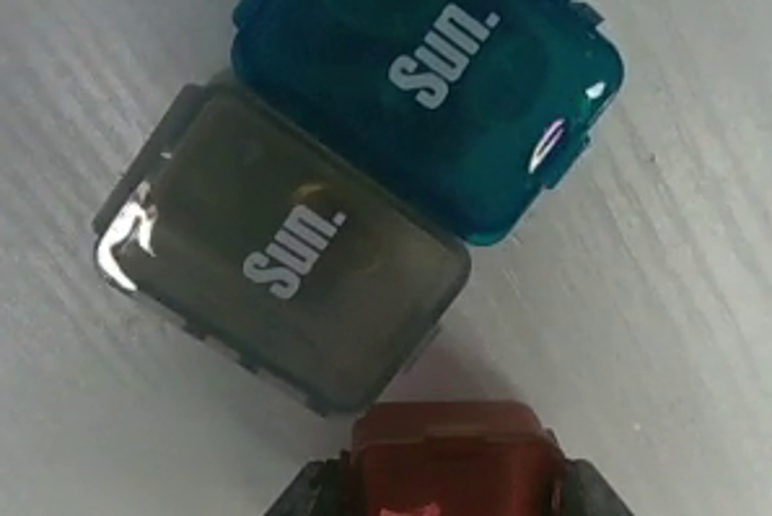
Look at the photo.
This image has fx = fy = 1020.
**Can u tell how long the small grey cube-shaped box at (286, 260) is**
3.9 cm

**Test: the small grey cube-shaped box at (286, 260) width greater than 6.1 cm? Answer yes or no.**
no

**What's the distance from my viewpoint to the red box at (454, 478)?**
13.1 cm

